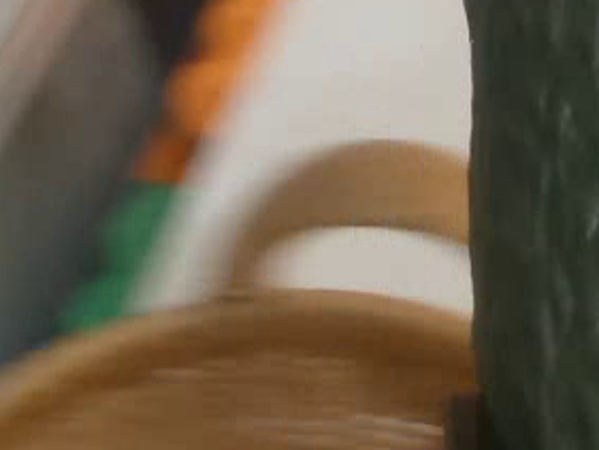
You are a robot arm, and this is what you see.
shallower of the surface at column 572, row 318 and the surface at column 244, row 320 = the surface at column 572, row 318
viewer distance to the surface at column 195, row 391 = 37.1 centimetres
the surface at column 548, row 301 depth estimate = 14.7 centimetres
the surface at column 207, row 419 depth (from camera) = 37.1 centimetres
